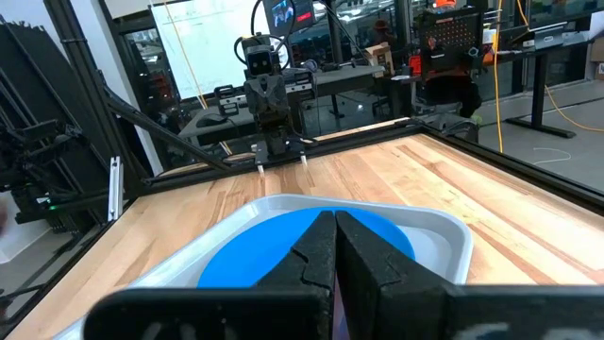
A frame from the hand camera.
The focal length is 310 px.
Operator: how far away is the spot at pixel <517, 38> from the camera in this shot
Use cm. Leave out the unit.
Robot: 246
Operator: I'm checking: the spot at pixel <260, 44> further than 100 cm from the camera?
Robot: no
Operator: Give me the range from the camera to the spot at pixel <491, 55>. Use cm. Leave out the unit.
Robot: 226
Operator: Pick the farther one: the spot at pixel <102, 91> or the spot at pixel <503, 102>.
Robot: spot at pixel <503, 102>
